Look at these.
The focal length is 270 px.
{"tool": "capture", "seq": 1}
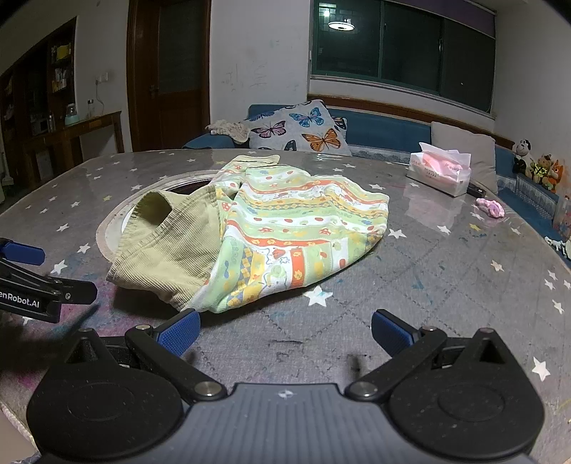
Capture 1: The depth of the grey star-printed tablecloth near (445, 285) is 0.23m.
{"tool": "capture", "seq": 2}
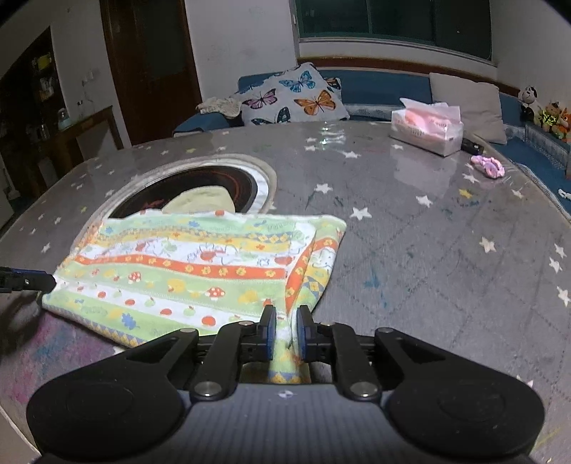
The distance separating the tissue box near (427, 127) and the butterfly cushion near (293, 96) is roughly 1.23m.
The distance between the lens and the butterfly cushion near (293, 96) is 1.39m.
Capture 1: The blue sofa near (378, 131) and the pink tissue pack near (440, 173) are 1.48m apart.
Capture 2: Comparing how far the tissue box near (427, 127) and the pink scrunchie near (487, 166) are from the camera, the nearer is the pink scrunchie.
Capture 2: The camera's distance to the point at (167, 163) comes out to 0.46m.
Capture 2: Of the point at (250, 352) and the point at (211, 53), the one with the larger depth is the point at (211, 53).
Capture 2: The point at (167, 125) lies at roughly 2.15m from the camera.
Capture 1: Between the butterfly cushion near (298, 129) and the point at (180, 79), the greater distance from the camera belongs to the point at (180, 79).
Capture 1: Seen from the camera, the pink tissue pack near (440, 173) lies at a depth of 0.44m.
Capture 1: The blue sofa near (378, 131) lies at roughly 1.70m from the camera.
